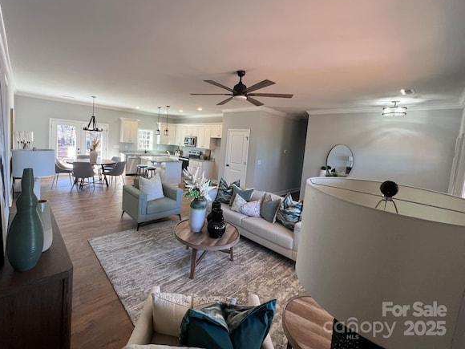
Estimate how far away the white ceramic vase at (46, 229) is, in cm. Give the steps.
Edge pixels: (43, 199), (49, 249)
Physical span ~ 29.8 cm
Span in pixels = sqrt((49 - 43)**2 + (249 - 199)**2) = 50 px
Focal length ~ 210 px
Depth = focal length * physical span / span in pixels = 210 * 29.8 / 50 = 125.2 cm
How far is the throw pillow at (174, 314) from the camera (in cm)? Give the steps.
Edge pixels: (172, 293), (172, 336)
Physical span ~ 24.0 cm
Span in pixels = 336 - 293 = 43 px
Depth = focal length * physical span / span in pixels = 210 * 24.0 / 43 = 117.2 cm
